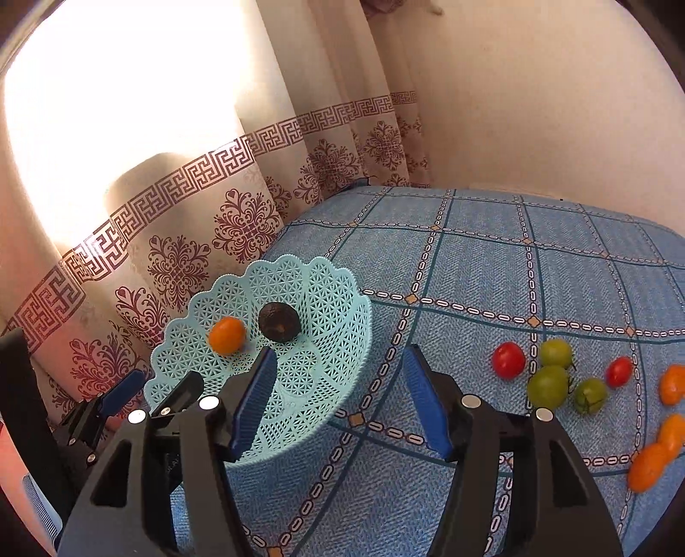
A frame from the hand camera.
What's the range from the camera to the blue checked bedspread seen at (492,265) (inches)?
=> 10.4 inches, roughly.
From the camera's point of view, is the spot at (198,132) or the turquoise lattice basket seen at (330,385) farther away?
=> That's the spot at (198,132).
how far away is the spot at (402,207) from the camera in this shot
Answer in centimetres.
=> That's 41.1 centimetres.
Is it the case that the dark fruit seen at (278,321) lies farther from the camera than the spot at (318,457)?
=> yes
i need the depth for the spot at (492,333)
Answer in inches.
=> 8.2 inches, roughly.
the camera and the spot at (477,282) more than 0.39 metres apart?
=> no
